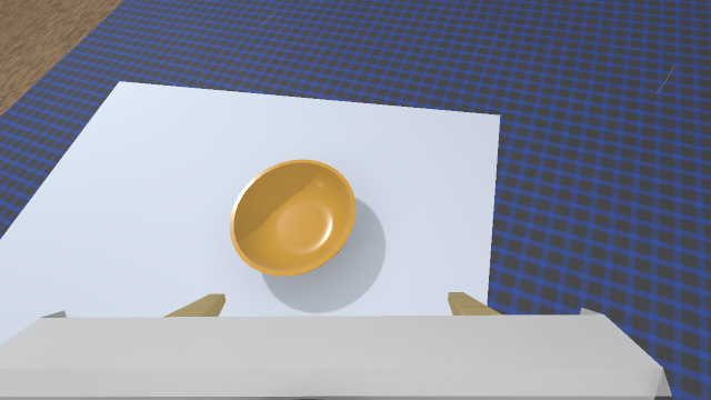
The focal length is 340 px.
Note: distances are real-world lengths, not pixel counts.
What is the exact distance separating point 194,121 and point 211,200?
97mm

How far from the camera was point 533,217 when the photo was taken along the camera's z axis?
244mm

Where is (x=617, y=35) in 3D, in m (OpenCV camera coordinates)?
(0.241, -0.152, 0.317)

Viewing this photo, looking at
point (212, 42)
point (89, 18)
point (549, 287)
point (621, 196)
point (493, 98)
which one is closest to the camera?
point (549, 287)

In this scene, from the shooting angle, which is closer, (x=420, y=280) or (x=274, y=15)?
(x=420, y=280)

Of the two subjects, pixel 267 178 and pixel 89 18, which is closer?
pixel 267 178

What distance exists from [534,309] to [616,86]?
0.209 m

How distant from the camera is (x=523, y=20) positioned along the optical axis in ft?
1.122

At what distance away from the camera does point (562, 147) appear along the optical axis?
26.8 centimetres

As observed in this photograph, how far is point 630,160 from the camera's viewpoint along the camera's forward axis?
0.255m

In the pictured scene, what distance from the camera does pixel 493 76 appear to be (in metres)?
0.312

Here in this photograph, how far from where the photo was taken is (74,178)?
31.9cm

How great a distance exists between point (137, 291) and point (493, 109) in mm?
318

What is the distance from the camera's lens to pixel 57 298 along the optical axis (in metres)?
0.262

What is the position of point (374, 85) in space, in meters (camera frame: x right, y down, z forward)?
(0.018, -0.109, 0.326)

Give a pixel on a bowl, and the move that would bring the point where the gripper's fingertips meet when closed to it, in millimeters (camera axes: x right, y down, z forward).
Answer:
(292, 218), offset (-40, -27, 117)

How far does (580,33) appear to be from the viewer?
1.061 ft

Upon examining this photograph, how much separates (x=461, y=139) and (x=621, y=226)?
0.125m
